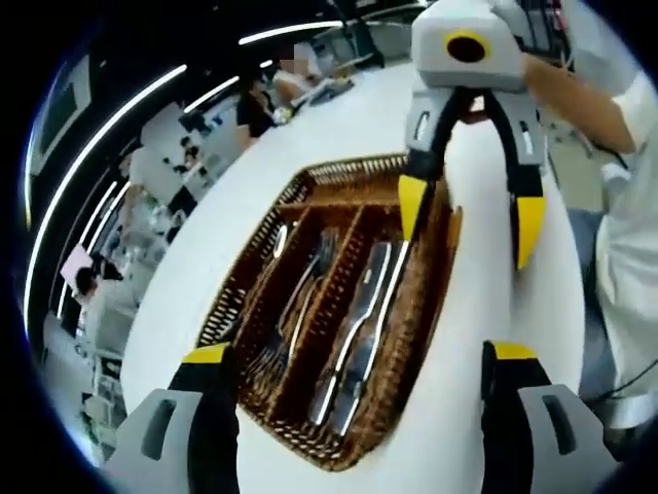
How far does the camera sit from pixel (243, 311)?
0.279 m
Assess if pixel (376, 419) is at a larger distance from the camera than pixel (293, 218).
no
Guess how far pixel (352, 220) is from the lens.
0.273 m
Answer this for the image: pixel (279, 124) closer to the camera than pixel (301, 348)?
no
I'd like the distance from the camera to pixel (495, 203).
0.221 m
